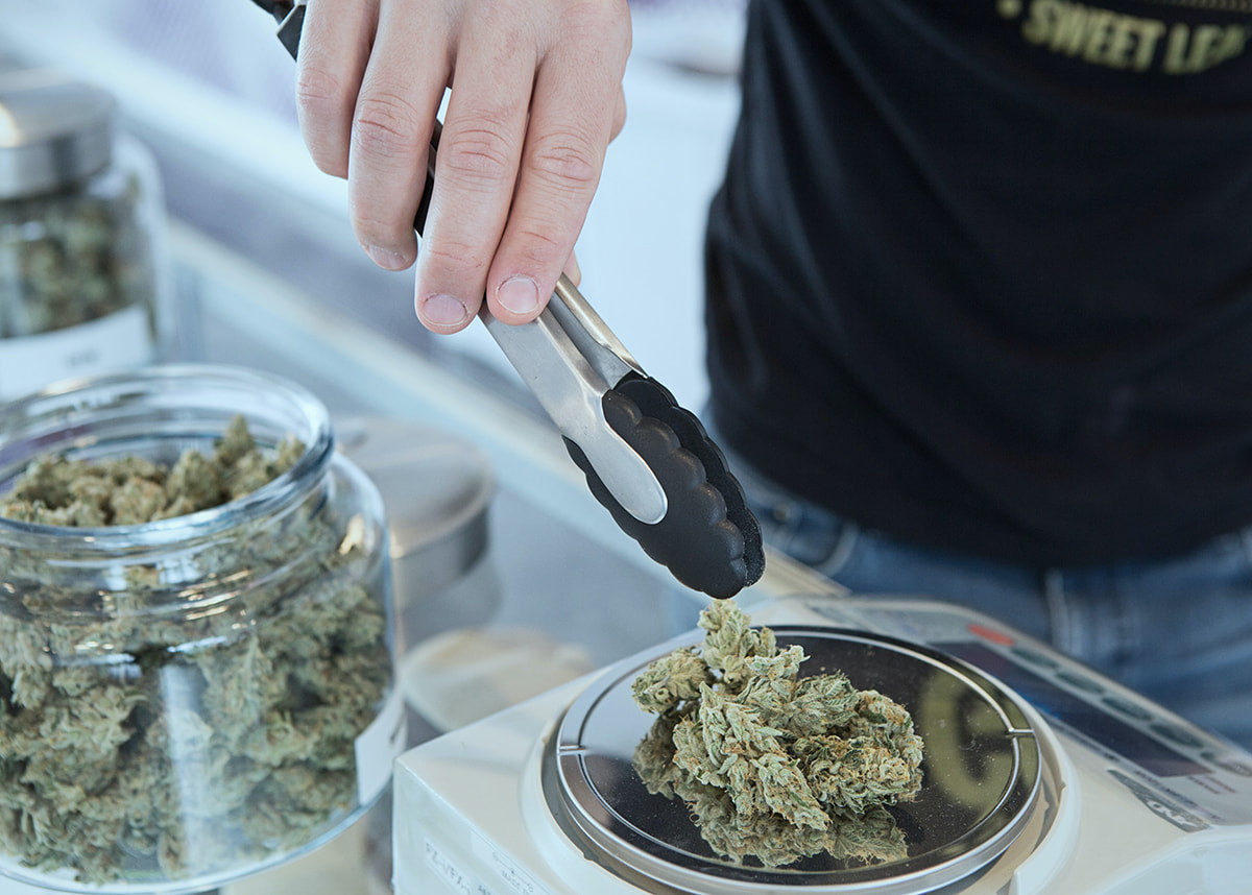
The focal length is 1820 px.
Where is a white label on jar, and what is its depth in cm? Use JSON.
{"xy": [381, 747], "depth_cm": 49.6}
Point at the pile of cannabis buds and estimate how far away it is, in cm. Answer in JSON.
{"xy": [775, 747], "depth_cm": 40.2}
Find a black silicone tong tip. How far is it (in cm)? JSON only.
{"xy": [689, 487], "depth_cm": 40.2}
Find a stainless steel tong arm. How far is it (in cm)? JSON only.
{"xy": [581, 389], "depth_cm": 41.6}
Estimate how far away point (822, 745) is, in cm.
40.7
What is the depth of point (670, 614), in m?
0.61
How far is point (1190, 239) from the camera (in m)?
0.66
